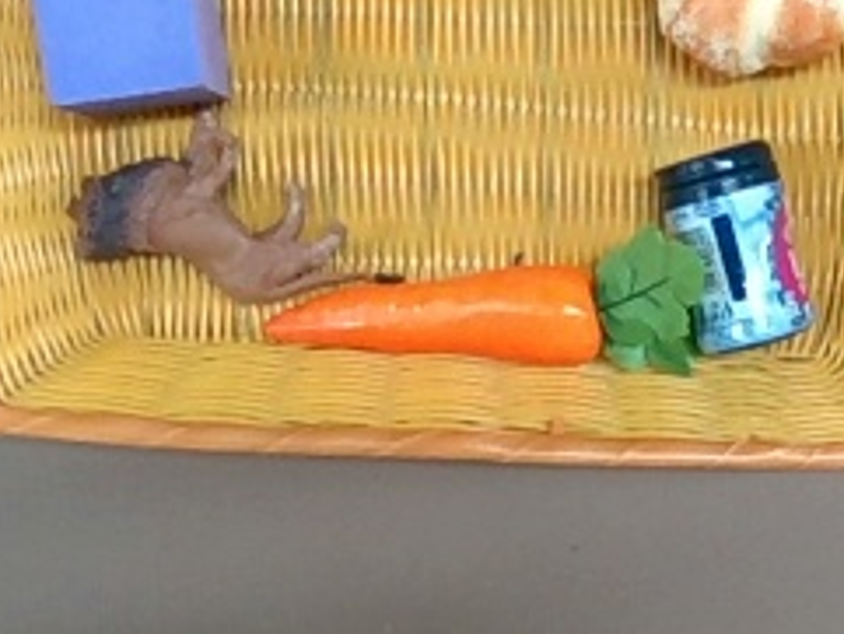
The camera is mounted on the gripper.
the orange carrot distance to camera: 22 inches
